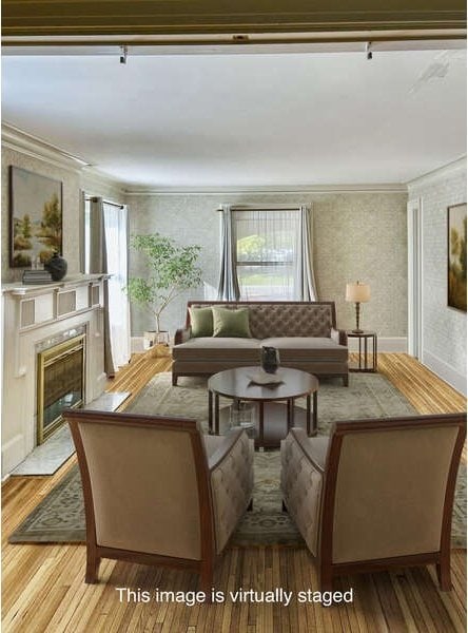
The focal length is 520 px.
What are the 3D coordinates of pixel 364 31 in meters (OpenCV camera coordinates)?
(0.32, -0.71, 1.30)

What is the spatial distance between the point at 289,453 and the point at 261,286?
534 cm

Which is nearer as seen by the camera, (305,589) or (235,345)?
(305,589)

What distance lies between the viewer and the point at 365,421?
78.1 inches

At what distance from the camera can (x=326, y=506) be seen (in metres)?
2.09

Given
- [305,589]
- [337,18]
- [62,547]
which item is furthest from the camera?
[62,547]

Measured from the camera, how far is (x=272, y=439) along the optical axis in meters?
3.95

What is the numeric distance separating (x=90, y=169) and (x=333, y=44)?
5046 mm

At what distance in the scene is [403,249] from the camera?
7770 millimetres

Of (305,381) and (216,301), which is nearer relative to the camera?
(305,381)

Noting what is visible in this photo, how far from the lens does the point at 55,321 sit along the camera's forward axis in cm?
437

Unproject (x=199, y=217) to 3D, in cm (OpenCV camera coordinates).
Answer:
(-52, -150, 791)

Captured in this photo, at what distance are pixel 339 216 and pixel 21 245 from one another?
489 cm

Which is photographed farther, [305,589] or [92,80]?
[92,80]

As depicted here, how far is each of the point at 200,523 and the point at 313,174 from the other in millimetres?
5349

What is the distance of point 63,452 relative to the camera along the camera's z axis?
393 cm

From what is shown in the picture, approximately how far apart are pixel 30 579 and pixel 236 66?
8.84 feet

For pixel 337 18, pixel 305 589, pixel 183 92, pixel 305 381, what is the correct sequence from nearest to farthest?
pixel 337 18
pixel 305 589
pixel 183 92
pixel 305 381

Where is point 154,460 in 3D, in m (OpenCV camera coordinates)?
(-0.32, 0.58, 2.09)

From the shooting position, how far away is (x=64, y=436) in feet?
14.1

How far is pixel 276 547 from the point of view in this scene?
8.53 ft

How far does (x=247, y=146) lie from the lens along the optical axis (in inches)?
190

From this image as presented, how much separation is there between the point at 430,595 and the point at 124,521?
133cm
